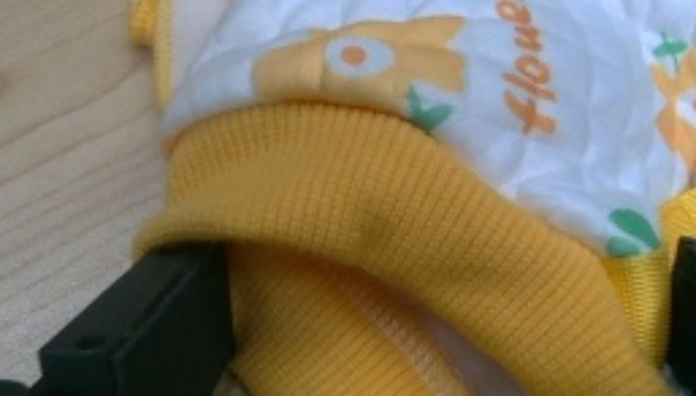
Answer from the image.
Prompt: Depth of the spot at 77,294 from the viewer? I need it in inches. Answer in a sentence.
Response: From the lens, the spot at 77,294 is about 4.2 in away.

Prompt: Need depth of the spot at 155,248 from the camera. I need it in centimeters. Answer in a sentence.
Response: Along the camera's viewing axis, the spot at 155,248 is 8.3 cm out.

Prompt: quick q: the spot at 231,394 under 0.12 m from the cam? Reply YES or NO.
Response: YES

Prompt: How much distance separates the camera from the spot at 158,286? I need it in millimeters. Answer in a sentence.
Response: The spot at 158,286 sits 72 mm from the camera.

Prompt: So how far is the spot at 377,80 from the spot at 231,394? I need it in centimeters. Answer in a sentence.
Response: The distance from the spot at 377,80 to the spot at 231,394 is 5.2 cm.

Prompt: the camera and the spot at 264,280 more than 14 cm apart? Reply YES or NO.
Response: NO

